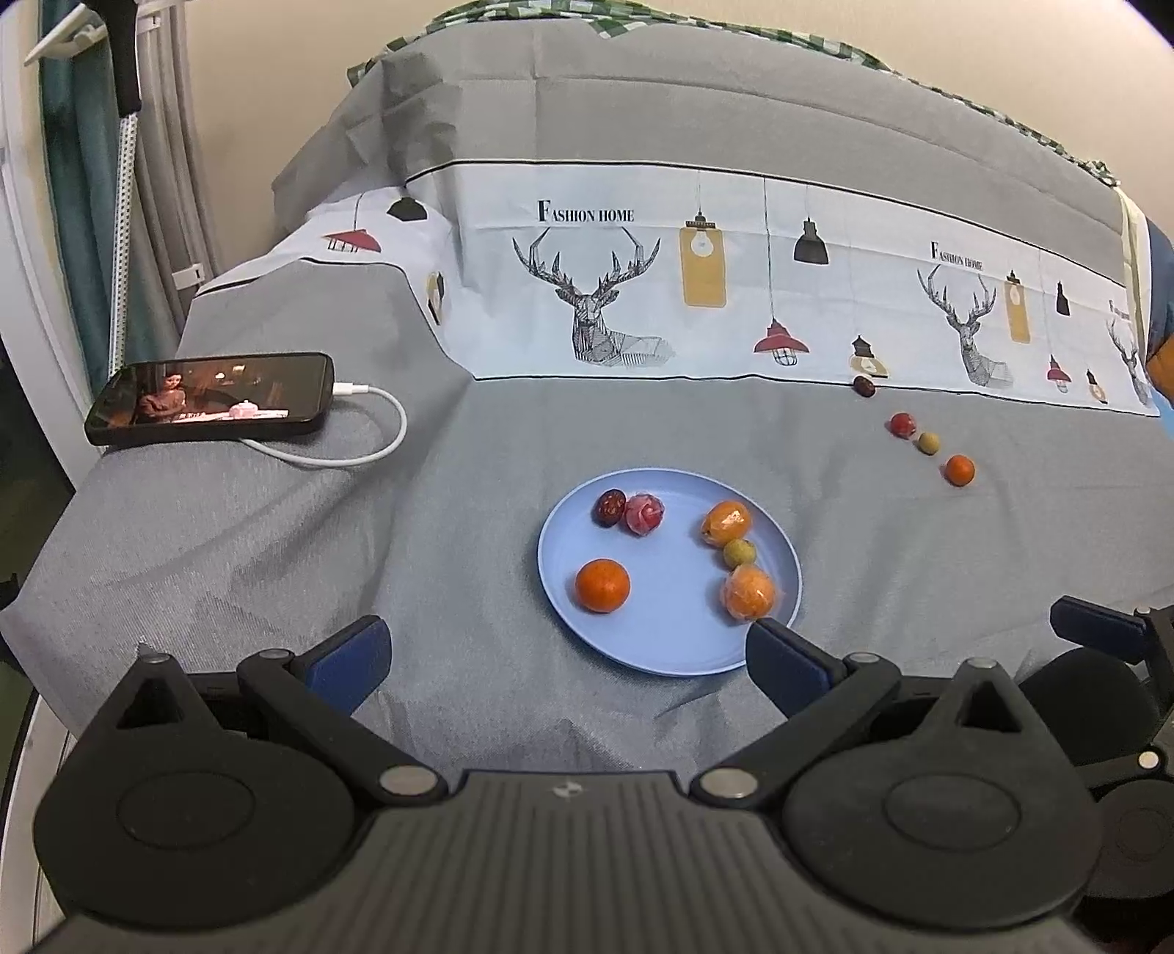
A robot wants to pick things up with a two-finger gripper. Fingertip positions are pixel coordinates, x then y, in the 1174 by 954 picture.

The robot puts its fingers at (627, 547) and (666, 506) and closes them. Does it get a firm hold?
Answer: Yes

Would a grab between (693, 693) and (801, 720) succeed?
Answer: No

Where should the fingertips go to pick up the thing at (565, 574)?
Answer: [[715, 578], [808, 598]]

